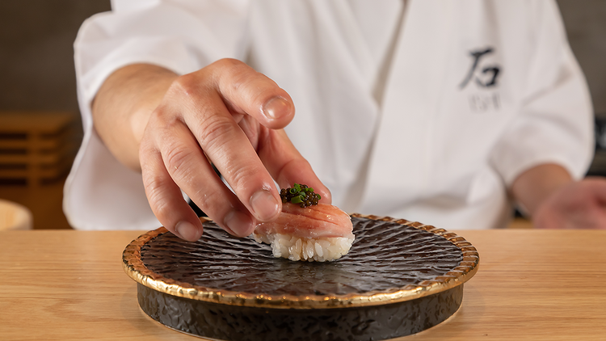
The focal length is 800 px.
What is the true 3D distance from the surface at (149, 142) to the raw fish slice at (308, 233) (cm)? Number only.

10.9

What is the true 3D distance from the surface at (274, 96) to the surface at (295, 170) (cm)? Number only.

10.4

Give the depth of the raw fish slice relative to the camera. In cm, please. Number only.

47.7

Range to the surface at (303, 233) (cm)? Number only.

47.7

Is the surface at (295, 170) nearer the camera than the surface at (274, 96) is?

no

